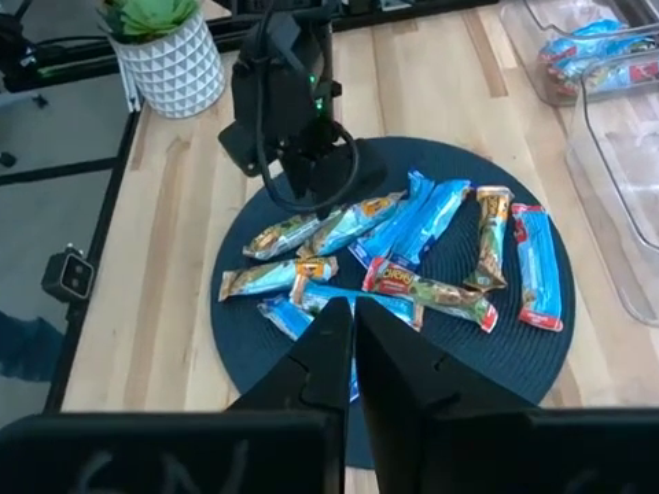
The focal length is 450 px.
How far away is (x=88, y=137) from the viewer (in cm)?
201.0

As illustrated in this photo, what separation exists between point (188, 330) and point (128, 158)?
0.305m

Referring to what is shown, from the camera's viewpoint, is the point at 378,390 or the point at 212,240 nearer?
the point at 378,390

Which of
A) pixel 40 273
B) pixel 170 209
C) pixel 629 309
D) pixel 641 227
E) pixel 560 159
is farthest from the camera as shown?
pixel 40 273

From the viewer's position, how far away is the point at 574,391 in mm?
395

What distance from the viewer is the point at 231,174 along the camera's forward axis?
593 millimetres

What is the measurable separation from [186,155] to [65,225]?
1.401 meters

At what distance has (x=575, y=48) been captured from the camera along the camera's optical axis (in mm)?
572

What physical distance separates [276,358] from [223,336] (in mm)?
65

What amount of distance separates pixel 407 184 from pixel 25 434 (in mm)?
518

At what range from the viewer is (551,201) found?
1.627 feet

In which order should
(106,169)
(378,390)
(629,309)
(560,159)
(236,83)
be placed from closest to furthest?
1. (378,390)
2. (236,83)
3. (629,309)
4. (560,159)
5. (106,169)

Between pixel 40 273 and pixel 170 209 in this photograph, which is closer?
pixel 170 209

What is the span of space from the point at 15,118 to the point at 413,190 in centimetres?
243.8

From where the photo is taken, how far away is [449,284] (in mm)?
460

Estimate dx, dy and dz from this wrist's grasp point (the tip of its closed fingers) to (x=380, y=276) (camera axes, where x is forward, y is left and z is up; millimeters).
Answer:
(354, -45, -13)

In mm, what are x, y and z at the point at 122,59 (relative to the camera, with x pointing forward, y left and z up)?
(598, 283, 257)

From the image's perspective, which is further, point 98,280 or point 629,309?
point 98,280

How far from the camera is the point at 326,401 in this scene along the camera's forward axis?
6.0 cm

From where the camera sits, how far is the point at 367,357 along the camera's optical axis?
8.9cm

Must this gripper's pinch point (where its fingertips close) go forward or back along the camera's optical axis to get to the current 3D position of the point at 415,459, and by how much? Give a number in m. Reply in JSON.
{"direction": "back", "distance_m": 0.045}

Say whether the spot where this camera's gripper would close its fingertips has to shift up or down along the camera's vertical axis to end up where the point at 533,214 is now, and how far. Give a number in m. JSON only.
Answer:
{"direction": "up", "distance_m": 0.051}

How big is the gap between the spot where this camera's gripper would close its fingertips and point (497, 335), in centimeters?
35.8

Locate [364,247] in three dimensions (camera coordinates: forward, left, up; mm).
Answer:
(477, -37, -1)

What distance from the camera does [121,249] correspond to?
55.8 centimetres

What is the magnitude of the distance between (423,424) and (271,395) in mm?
21

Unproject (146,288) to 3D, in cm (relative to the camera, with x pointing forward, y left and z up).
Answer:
(52.1, 21.6, -4.9)
